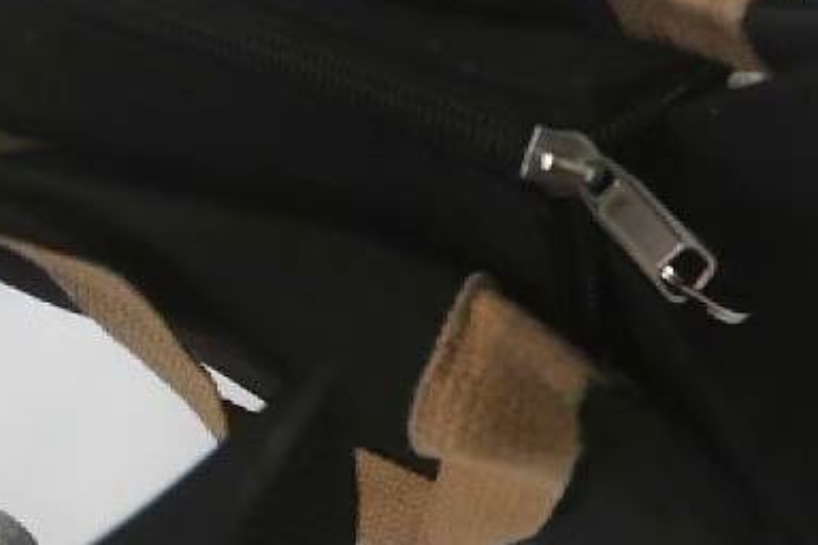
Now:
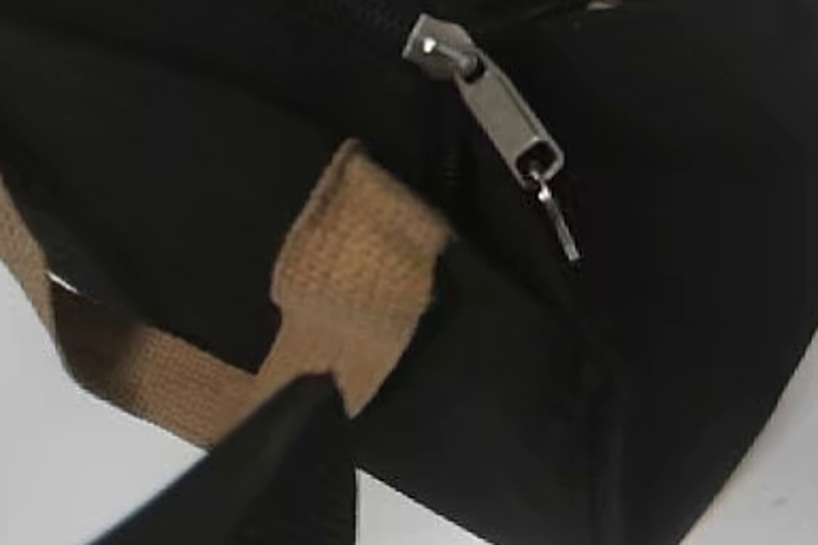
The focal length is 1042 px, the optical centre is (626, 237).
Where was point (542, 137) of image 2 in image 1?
[687, 243]
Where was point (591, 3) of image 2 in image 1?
[733, 74]
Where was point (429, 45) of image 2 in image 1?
[547, 161]
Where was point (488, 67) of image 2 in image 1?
[617, 174]
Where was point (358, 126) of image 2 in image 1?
[486, 251]
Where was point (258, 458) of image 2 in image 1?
on the gripper
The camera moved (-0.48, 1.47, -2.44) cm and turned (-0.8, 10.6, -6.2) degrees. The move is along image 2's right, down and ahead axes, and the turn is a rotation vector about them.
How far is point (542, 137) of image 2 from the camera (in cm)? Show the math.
Same point in image 1: (687, 243)
Lens distortion: small
Corrected for the turn = (687, 243) rotated by (0.8, -10.6, 6.2) degrees = (494, 225)
Parallax in y = 225 - 137 = 88 px
Pixels from centre = 225 - 237 = -12 px
Depth = (focal length * move down - pixels from centre * move ahead) / parallax = (1042 * 1.47 - (-12) * (-2.44)) / 88 = (1531.74 - 29.28) / 88 = 1502.46 / 88 = 17.1 cm
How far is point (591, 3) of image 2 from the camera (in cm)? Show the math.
Same point in image 1: (733, 74)
Lens distortion: small
Corrected for the turn = (733, 74) rotated by (0.8, -10.6, 6.2) degrees = (558, 62)
Parallax in y = 62 - 3 = 59 px
Pixels from centre = 62 - 237 = -175 px
Depth = (focal length * move down - pixels from centre * move ahead) / parallax = (1042 * 1.47 - (-175) * (-2.44)) / 59 = (1531.74 - 427) / 59 = 1104.74 / 59 = 18.7 cm
